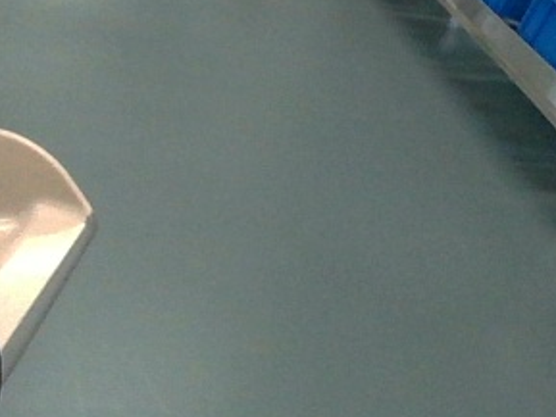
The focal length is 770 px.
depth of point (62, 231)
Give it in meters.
From where the picture was taken, point (62, 231) is about 0.259m away.
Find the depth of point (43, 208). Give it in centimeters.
Point (43, 208) has a depth from the camera of 27.1cm.
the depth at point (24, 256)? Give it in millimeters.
Point (24, 256) lies at roughly 250mm from the camera.
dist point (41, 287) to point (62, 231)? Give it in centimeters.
The real-world distance between point (41, 287) and point (62, 231) is approximately 3.0cm.
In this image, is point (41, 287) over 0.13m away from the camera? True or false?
true
